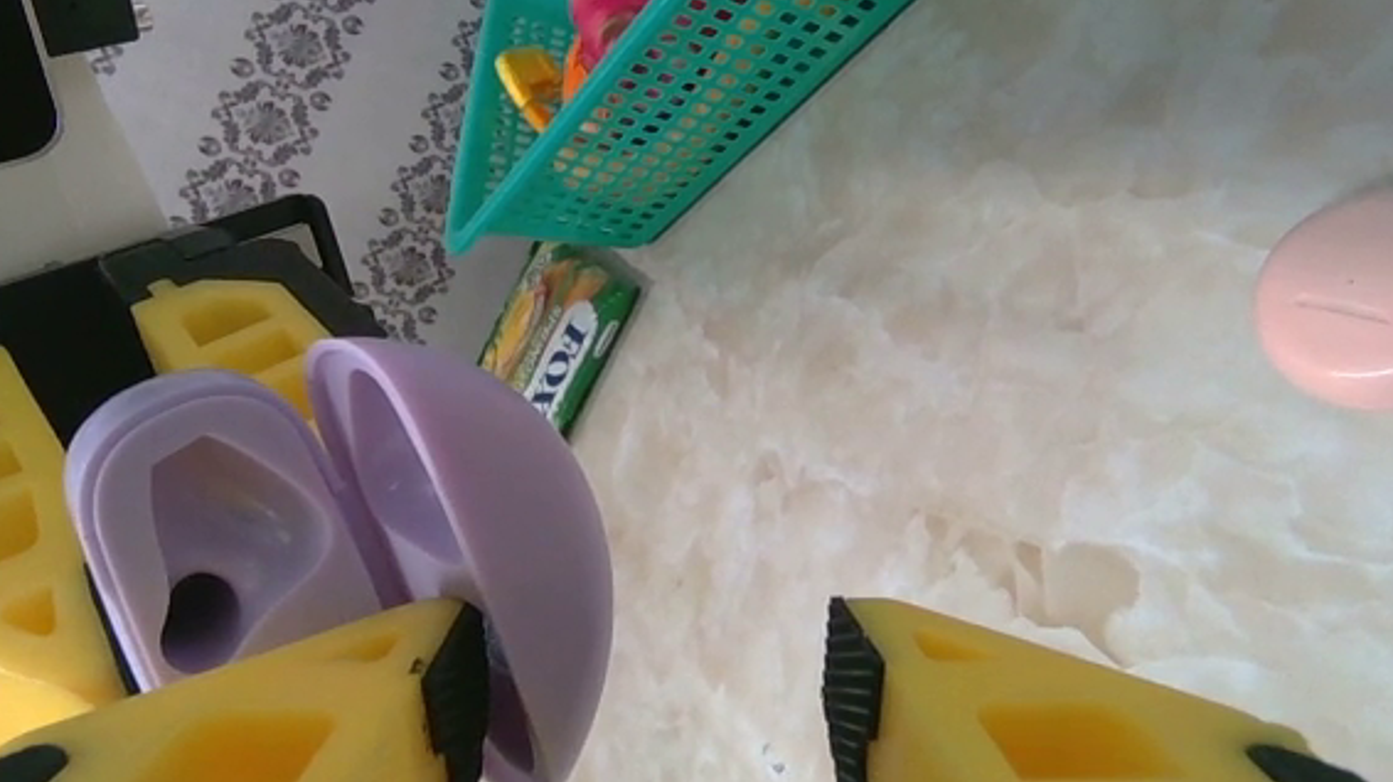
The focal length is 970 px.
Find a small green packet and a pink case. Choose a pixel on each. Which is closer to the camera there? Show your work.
Small green packet: at (564, 335), depth ≈ 55.4 cm
Pink case: at (1352, 296), depth ≈ 20.7 cm
Comparison: 20.7 < 55.4
Closer to the camera: pink case
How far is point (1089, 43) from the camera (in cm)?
32.5
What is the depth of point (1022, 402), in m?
0.297
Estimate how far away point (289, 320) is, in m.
0.136
